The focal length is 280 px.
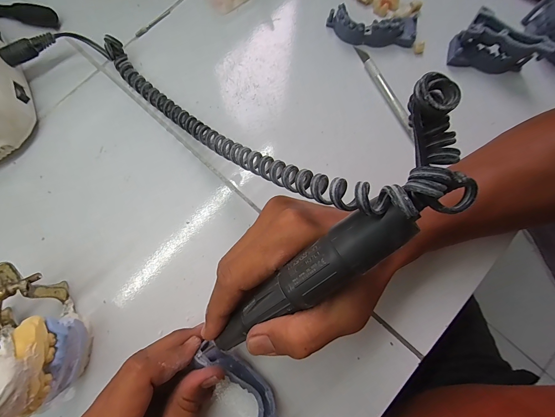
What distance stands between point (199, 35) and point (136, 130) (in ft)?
0.390

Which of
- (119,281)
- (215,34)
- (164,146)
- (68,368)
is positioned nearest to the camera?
(68,368)

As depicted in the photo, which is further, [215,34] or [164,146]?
[215,34]

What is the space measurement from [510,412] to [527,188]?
18.5 centimetres

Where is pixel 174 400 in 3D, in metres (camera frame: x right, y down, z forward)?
(-0.071, 0.131, 0.189)

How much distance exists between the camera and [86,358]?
222 millimetres

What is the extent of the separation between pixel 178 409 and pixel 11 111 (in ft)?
0.901

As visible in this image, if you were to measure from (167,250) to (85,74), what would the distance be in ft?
0.651

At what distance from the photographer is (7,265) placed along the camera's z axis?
18.7 cm

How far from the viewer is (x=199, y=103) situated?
278 mm

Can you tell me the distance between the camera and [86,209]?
0.253 metres

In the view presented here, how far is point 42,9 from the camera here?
277mm

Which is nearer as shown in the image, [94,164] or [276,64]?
[94,164]

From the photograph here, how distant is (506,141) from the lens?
229 mm

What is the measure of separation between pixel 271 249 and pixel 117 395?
124mm

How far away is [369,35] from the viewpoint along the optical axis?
0.284 meters

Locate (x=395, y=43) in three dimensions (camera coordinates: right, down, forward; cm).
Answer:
(11.8, -16.5, 29.5)

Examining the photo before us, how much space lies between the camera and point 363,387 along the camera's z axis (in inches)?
9.15

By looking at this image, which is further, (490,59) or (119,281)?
(490,59)

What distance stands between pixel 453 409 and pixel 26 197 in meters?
0.451

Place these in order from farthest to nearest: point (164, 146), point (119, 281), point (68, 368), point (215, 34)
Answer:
point (215, 34) > point (164, 146) > point (119, 281) > point (68, 368)

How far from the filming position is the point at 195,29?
29.3cm

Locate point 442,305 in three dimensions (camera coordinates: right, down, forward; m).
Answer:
(0.179, 0.105, 0.314)
